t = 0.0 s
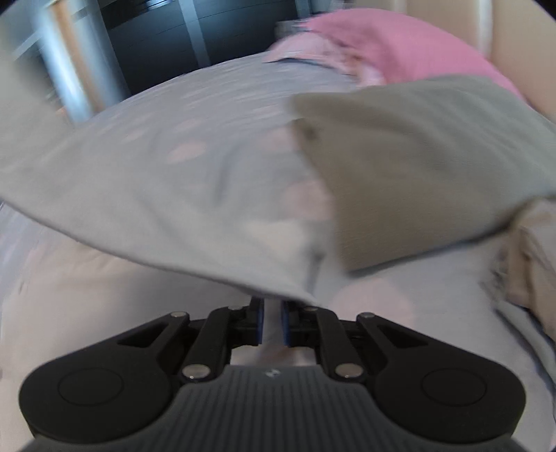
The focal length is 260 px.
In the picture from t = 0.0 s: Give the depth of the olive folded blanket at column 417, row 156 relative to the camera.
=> Approximately 22.3 cm.
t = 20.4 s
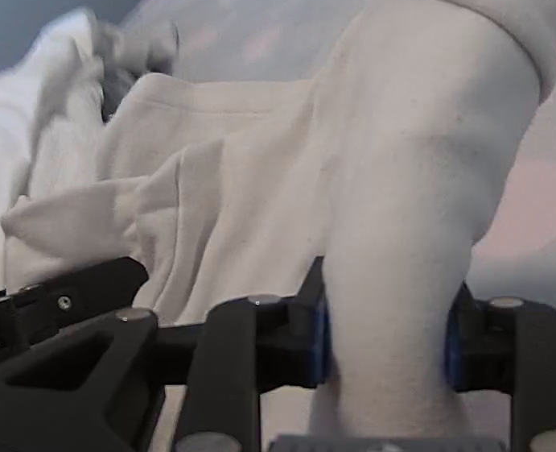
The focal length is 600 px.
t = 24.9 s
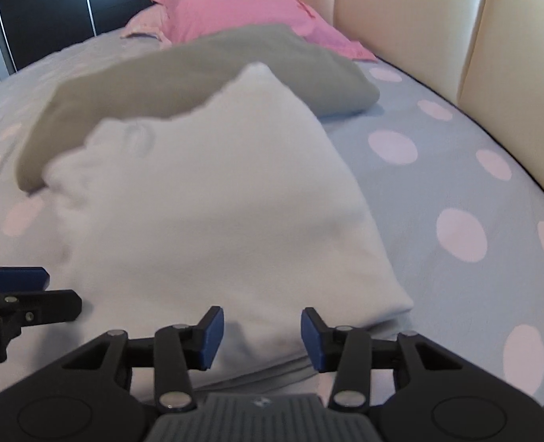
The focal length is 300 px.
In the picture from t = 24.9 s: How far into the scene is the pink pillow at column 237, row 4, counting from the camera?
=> Roughly 55.6 cm.
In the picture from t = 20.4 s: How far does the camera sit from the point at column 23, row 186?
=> Close to 51.8 cm.
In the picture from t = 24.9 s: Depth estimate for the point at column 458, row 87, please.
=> Roughly 46.6 cm.
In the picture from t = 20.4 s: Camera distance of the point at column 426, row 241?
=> Somewhere near 11.0 cm.
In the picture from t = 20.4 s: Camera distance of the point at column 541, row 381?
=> The camera is 7.2 cm from the point at column 541, row 381.
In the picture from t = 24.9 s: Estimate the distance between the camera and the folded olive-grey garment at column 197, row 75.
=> Somewhere near 38.3 cm.
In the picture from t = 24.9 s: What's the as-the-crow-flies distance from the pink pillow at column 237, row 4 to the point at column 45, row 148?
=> It comes to 52.9 cm.
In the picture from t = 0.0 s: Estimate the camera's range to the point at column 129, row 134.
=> 62.0 cm, roughly.
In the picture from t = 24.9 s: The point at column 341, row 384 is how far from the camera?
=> That's 6.1 cm.
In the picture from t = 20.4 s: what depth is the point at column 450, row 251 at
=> Close to 11.0 cm.
